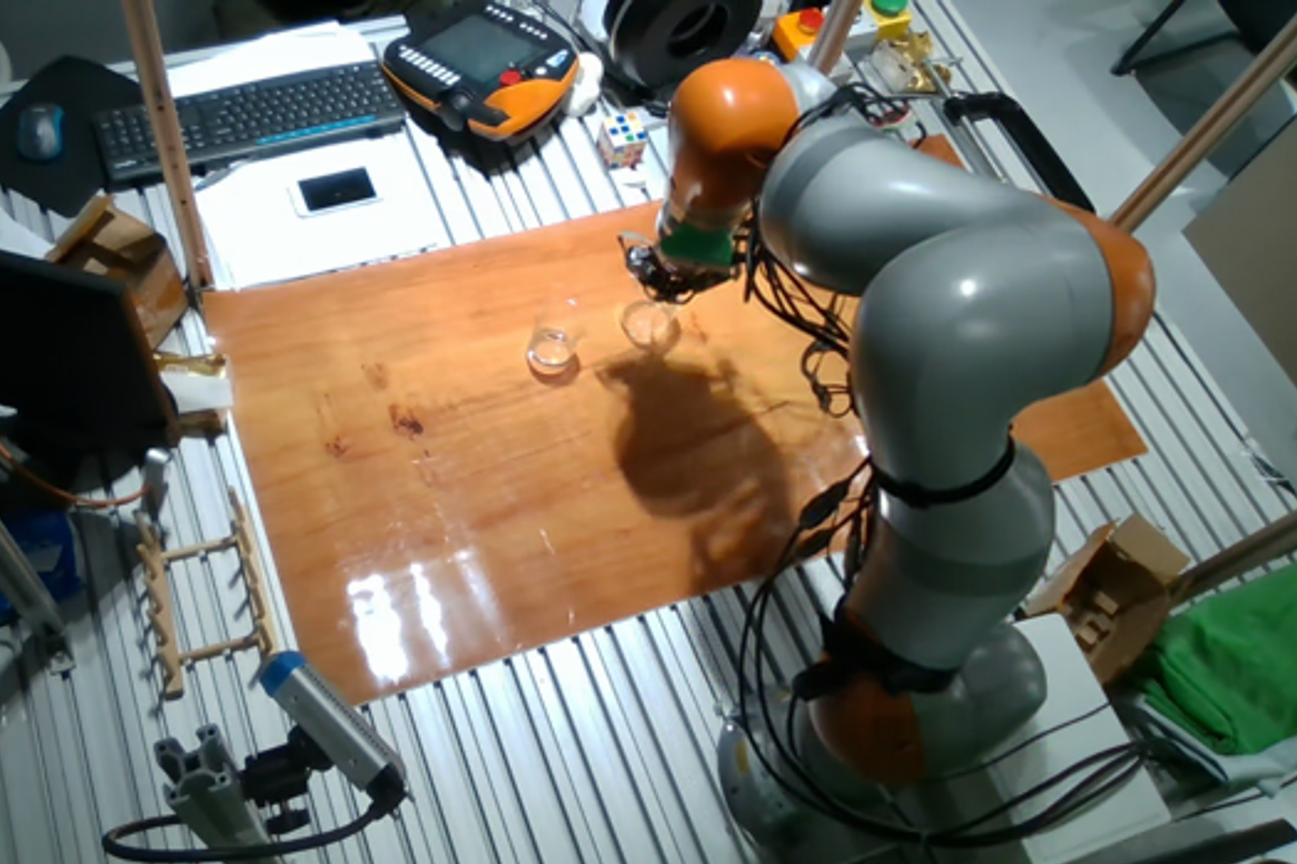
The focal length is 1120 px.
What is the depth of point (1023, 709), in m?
0.98
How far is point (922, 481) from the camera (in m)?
0.83
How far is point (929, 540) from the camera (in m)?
0.87
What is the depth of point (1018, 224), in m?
0.78
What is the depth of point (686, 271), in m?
1.32
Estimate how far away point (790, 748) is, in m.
1.17
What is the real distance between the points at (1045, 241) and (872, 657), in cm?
36.3
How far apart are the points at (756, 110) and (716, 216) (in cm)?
15.2
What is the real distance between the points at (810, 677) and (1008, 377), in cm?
35.2
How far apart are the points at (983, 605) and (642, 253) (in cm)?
64.6
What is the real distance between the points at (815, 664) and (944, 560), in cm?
17.3
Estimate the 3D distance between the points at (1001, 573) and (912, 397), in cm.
19.1
